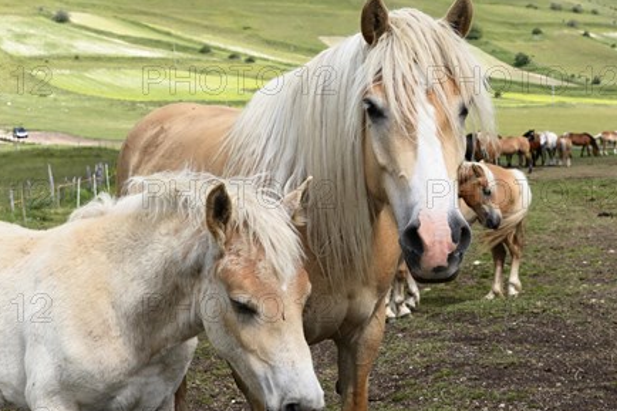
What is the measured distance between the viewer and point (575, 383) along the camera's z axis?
26.4 feet

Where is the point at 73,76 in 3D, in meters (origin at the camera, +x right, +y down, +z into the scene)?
(-19.78, -10.87, 73.37)

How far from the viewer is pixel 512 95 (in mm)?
74076

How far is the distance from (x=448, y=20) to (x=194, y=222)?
1799 millimetres

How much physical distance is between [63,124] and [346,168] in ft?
180

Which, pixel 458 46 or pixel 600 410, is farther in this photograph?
pixel 600 410

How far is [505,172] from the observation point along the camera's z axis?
1369 centimetres

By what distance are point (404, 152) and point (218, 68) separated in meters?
73.9

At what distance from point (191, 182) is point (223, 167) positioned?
1287mm

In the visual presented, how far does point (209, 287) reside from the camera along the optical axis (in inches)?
156

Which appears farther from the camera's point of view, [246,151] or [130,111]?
[130,111]

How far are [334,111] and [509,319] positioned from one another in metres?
6.63

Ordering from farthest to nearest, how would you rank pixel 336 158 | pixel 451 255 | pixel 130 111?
pixel 130 111 > pixel 336 158 > pixel 451 255

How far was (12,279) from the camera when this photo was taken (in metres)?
4.52

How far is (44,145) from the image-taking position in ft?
146

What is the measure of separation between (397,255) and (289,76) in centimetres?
128

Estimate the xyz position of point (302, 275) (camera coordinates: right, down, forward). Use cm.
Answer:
(-3, 31, 389)

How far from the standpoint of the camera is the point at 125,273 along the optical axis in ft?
13.9

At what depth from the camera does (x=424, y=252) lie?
3.86m

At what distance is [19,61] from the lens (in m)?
75.7

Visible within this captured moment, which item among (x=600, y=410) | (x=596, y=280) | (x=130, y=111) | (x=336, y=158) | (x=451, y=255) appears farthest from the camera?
(x=130, y=111)

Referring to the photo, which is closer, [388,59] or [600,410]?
[388,59]

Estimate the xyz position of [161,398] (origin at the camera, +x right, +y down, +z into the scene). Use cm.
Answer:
(-72, 95, 426)
